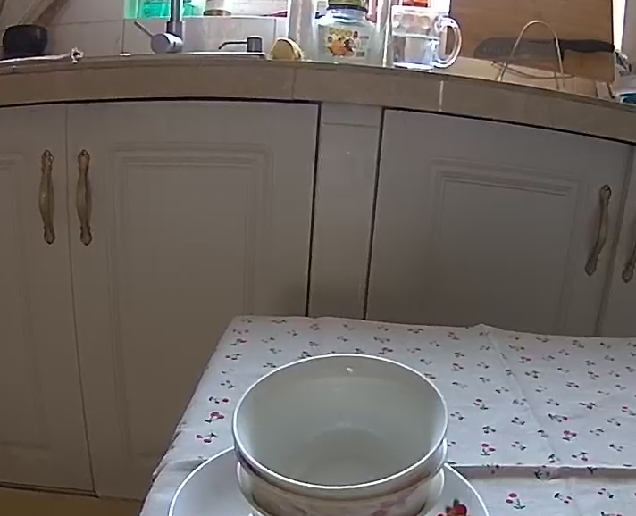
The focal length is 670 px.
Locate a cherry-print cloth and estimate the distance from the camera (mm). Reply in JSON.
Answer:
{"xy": [603, 411], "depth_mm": 576}

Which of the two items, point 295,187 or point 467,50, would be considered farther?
point 467,50

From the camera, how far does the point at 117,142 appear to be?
95.0 cm

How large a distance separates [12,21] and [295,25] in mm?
641

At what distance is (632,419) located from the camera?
567mm

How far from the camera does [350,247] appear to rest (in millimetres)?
993

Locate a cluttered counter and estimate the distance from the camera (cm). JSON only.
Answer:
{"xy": [353, 72], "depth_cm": 87.7}

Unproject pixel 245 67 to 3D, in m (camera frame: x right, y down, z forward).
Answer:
(-0.098, -0.261, 0.880)

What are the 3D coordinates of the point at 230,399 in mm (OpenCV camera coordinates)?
(-78, 122, 572)

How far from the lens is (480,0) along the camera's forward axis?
130.2cm

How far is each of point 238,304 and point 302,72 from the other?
1.196 feet

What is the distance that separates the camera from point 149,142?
0.95 metres

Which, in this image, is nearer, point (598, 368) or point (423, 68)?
point (598, 368)

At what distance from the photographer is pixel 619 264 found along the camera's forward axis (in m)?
0.99

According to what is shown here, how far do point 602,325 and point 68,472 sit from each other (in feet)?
3.16

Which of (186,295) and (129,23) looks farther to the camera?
(129,23)

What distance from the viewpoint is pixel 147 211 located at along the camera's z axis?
0.98m

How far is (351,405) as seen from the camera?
14.65 inches

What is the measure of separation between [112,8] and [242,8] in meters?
0.28
